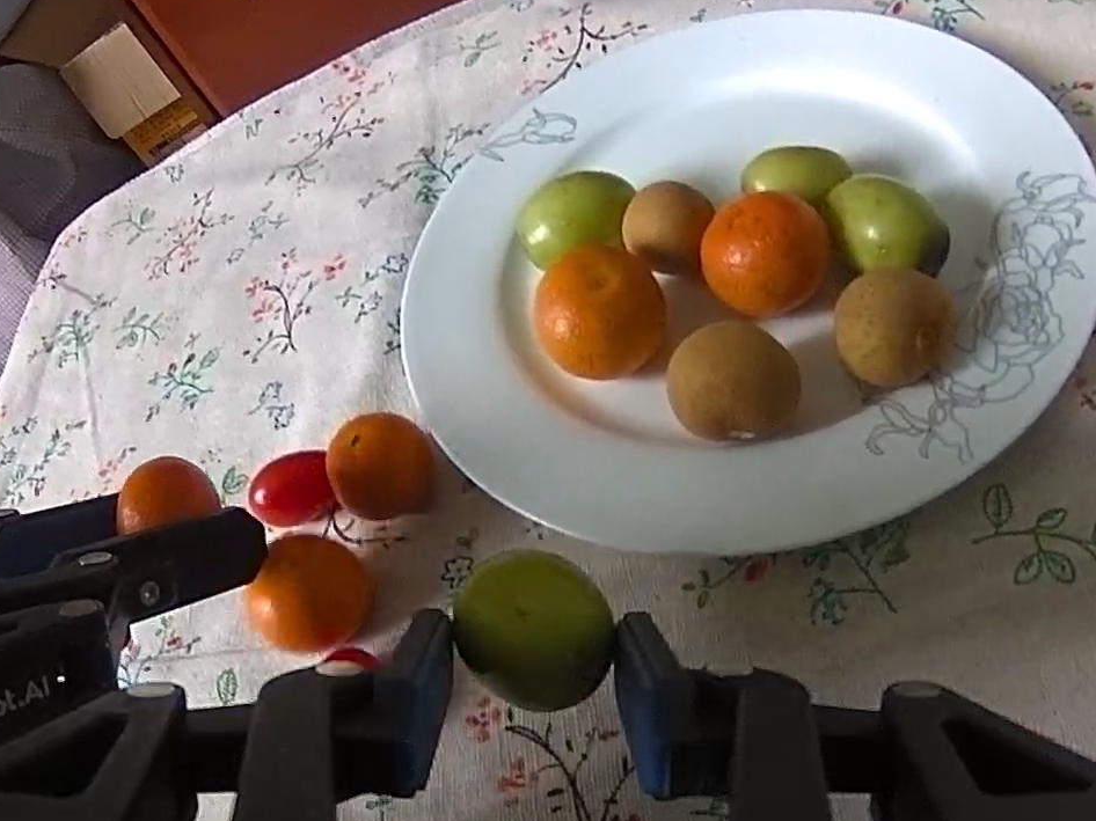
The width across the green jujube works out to three centimetres.
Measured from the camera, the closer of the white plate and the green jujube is the green jujube.
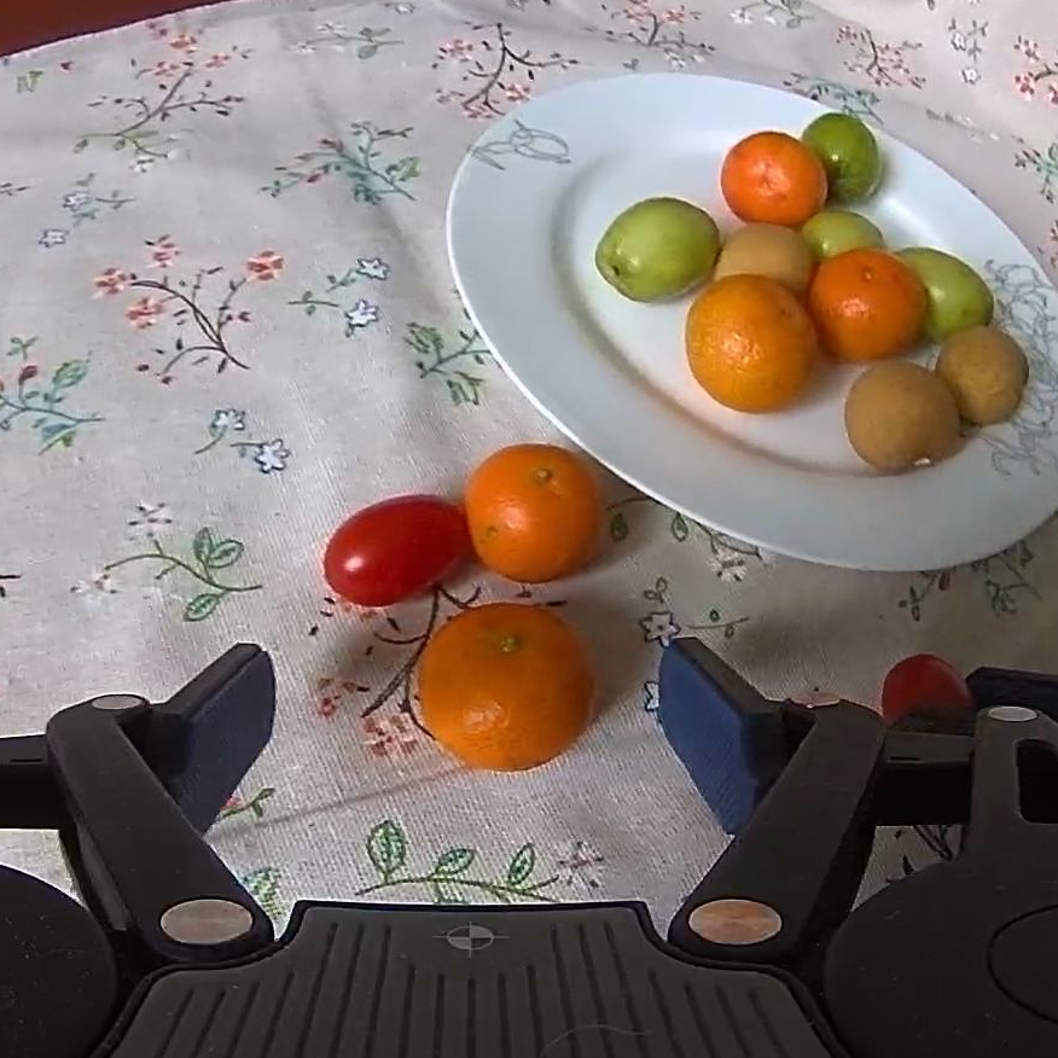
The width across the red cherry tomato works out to two centimetres.
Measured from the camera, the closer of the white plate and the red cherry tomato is the red cherry tomato.
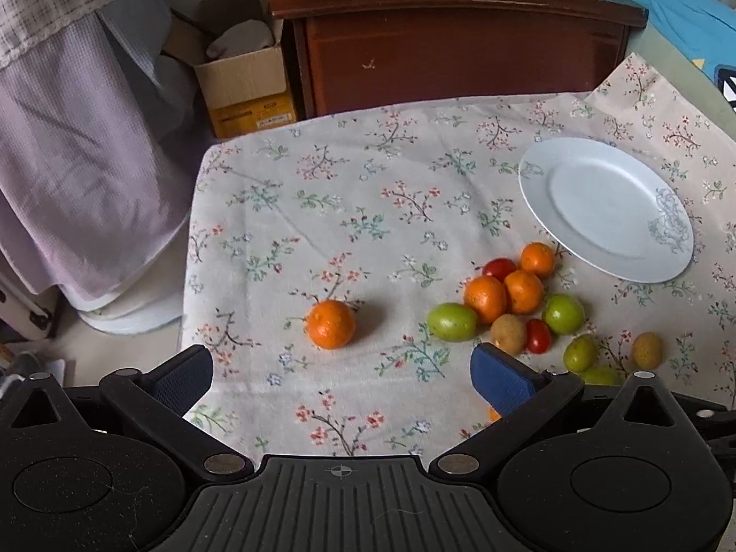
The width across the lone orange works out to three centimetres.
